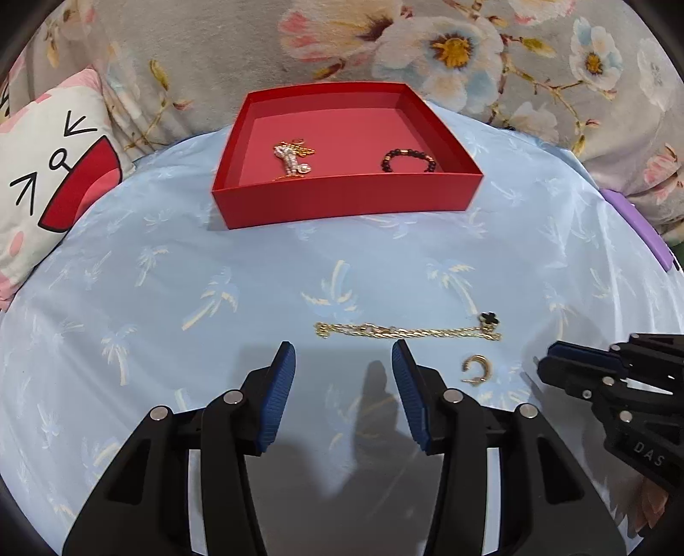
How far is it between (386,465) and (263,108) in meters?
0.439

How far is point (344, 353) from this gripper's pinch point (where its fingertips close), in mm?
16

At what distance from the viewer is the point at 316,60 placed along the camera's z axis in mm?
297

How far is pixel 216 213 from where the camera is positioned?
241 millimetres

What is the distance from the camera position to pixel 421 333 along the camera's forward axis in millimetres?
152

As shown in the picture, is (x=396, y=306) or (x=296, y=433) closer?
(x=296, y=433)

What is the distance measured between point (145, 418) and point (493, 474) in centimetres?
15.6

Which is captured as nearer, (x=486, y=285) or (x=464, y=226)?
(x=486, y=285)

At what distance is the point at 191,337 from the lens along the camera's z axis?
14.9 cm

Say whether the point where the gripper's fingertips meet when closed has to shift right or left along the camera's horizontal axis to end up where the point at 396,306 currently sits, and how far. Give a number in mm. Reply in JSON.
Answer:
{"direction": "right", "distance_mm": 35}

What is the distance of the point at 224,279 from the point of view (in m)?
0.182

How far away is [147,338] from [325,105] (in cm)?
38.3

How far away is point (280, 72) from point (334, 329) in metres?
0.398

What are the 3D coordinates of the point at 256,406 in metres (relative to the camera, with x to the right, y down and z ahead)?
(-0.028, 0.042, 0.074)

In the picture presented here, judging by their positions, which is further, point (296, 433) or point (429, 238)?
point (429, 238)

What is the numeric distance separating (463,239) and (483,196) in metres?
0.089

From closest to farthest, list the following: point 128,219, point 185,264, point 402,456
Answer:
point 402,456
point 185,264
point 128,219

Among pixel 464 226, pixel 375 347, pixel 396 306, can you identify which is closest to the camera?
pixel 375 347

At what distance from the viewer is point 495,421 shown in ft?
0.218

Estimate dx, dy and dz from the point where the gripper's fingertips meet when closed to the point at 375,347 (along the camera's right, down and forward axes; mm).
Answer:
(19, 6, 17)

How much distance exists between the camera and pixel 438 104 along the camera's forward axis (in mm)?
353

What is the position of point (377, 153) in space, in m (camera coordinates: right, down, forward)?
(0.042, -0.148, 0.287)

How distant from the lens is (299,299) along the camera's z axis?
6.74 inches

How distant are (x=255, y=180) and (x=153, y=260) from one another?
0.137 m

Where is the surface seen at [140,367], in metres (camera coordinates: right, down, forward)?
(-0.134, 0.060, 0.129)

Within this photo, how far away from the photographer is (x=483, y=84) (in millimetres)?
305

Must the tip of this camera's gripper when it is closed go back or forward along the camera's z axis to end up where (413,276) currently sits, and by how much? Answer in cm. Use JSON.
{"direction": "forward", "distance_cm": 5.3}
